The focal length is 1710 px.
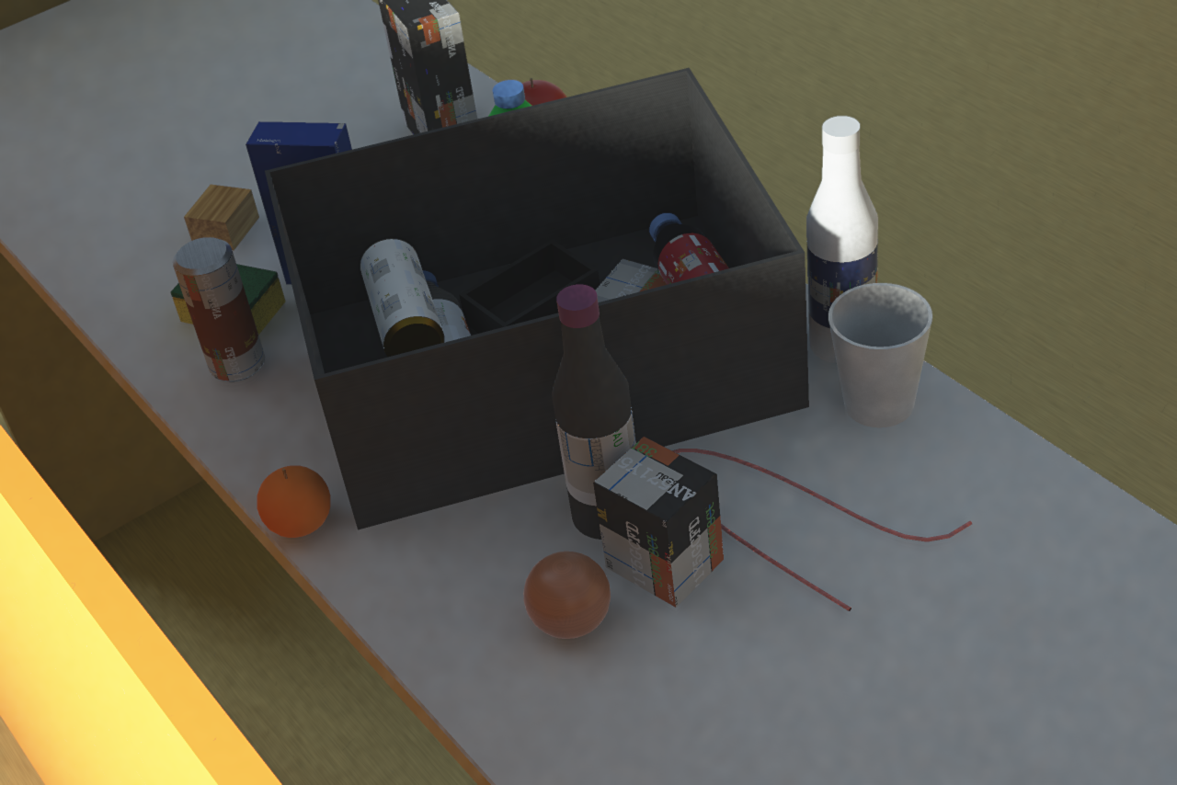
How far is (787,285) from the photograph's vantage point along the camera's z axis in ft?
4.543

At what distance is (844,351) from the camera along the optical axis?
4.600ft

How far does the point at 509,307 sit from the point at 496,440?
240mm

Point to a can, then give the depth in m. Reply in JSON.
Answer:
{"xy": [400, 298], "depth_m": 1.478}

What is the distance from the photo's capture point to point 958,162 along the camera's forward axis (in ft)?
10.224

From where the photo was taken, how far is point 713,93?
11.054 feet

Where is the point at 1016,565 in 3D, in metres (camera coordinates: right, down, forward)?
(0.331, 0.134, 1.326)

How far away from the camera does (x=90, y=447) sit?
8.340ft

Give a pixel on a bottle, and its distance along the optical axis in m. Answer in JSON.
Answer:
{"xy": [839, 232], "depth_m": 1.422}

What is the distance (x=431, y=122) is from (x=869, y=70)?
1771mm

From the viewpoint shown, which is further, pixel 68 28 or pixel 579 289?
pixel 68 28

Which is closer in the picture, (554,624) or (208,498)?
(554,624)

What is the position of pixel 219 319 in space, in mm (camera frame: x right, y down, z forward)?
(-330, -65, 1533)

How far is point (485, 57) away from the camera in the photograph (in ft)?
11.679

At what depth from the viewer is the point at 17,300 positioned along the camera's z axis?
7.679 ft

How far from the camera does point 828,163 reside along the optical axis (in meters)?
1.396

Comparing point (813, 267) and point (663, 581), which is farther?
point (813, 267)

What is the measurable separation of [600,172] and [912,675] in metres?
0.602

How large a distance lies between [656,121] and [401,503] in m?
0.450
